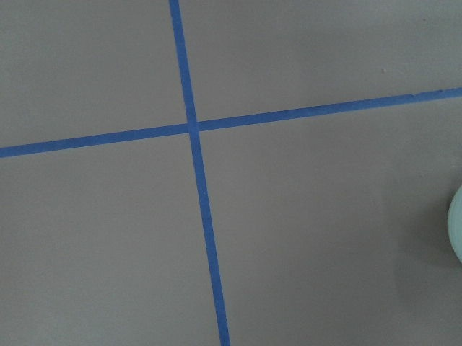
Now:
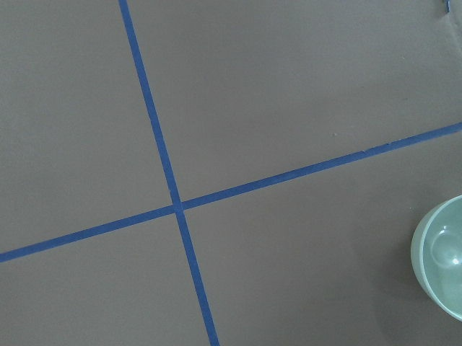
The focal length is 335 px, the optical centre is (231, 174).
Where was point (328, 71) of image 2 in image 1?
out of view
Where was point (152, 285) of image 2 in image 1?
[154, 210]
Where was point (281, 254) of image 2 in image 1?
[301, 196]
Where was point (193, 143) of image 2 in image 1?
[220, 55]
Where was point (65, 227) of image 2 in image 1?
[61, 131]
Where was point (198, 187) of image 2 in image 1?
[220, 107]
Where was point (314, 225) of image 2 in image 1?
[343, 169]
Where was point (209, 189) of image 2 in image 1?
[232, 111]
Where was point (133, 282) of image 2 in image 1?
[132, 204]
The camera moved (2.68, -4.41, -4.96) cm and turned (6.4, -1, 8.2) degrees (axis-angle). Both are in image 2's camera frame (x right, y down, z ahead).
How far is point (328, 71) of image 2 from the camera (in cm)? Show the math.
Match in image 1: out of view, so can't triangulate
Estimated depth: about 42.2 cm
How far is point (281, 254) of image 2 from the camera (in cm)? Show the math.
Match in image 1: (301, 196)
Lens distortion: small
Without the rotation = (301, 196) rotated by (-6.4, 1, -8.2) degrees = (313, 223)
Parallax in x = 313 - 281 = 32 px
Pixels from centre = 313 - 231 = 82 px
Depth = (focal length * move right - pixels from centre * move ahead) / parallax = (335 * 2.68 - 82 * (-4.96)) / 32 = (897.8 - (-406.72)) / 32 = 1304.52 / 32 = 40.8 cm
